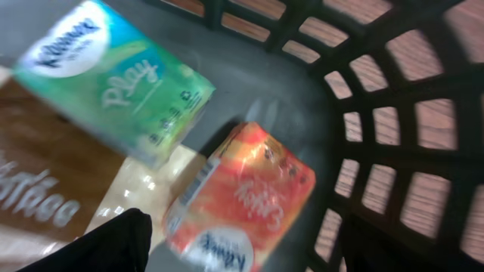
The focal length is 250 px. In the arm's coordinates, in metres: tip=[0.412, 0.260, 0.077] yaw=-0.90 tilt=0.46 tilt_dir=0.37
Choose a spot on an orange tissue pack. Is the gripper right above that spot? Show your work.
Orange tissue pack: pixel (242, 200)
Where the gripper would land: (232, 202)
Offset right in the picture ≈ 0.005 m
Offset up in the picture ≈ 0.000 m
Picture right, in the arm's axes = (cos(yaw), sin(yaw)) = (cos(-0.90), sin(-0.90)) = (0.622, -0.783)
Picture up, in the arm's axes = (-sin(yaw), cos(yaw)) = (0.783, 0.622)
Move = offset right * picture right + offset up * picture up = 0.005 * (0.622, -0.783) + 0.000 * (0.783, 0.622) = (0.003, -0.004) m
Target = tip + move = (0.412, 0.260) + (0.003, -0.004) = (0.415, 0.256) m
Distance to move = sqrt(0.003^2 + (-0.004)^2) = 0.005 m
Lined up (within 0.02 m)? 0.005 < 0.02, so yes
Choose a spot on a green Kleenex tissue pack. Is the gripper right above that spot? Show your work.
Green Kleenex tissue pack: pixel (113, 83)
Where the gripper would land: (232, 202)
Offset right in the picture ≈ -0.056 m
Offset up in the picture ≈ 0.057 m
Picture right, in the arm's axes = (cos(yaw), sin(yaw)) = (cos(-0.90), sin(-0.90)) = (0.622, -0.783)
Picture up, in the arm's axes = (-sin(yaw), cos(yaw)) = (0.783, 0.622)
Move = offset right * picture right + offset up * picture up = -0.056 * (0.622, -0.783) + 0.057 * (0.783, 0.622) = (0.010, 0.079) m
Target = tip + move = (0.412, 0.260) + (0.010, 0.079) = (0.422, 0.339) m
Distance to move = sqrt(0.010^2 + 0.079^2) = 0.080 m
Lined up (within 0.02 m)? 0.080 >= 0.02, so no
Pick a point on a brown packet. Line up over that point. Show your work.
Brown packet: pixel (38, 197)
Where the gripper would land: (232, 202)
Offset right in the picture ≈ -0.092 m
Offset up in the picture ≈ 0.004 m
Picture right, in the arm's axes = (cos(yaw), sin(yaw)) = (cos(-0.90), sin(-0.90)) = (0.622, -0.783)
Picture up, in the arm's axes = (-sin(yaw), cos(yaw)) = (0.783, 0.622)
Move = offset right * picture right + offset up * picture up = -0.092 * (0.622, -0.783) + 0.004 * (0.783, 0.622) = (-0.054, 0.075) m
Target = tip + move = (0.412, 0.260) + (-0.054, 0.075) = (0.358, 0.335) m
Distance to move = sqrt((-0.054)^2 + 0.075^2) = 0.092 m
Lined up already (within 0.02 m)? 0.092 >= 0.02, so no
